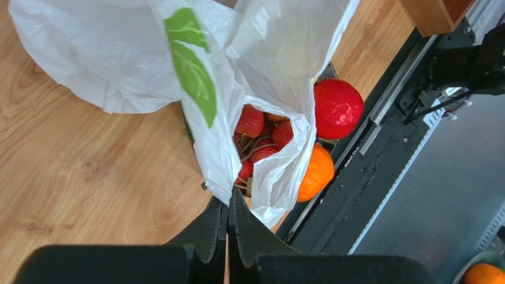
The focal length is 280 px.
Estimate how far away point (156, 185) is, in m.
0.362
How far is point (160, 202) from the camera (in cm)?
36.8
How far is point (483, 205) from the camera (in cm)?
63.1
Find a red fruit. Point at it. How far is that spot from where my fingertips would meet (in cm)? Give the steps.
Where the fingertips would meet: at (228, 195), depth ≈ 14.9 cm
Red fruit: at (339, 101), depth ≈ 33.4 cm
Forward = object depth - fingertip depth = 33.4 - 14.9 = 18.5 cm
Right of the fingertips ≈ 13.0 cm
Down from the fingertips ≈ -8.7 cm
Straight-line distance = sqrt(forward^2 + right^2 + down^2) = sqrt(18.5^2 + 13.0^2 + (-8.7)^2) = 24.2 cm
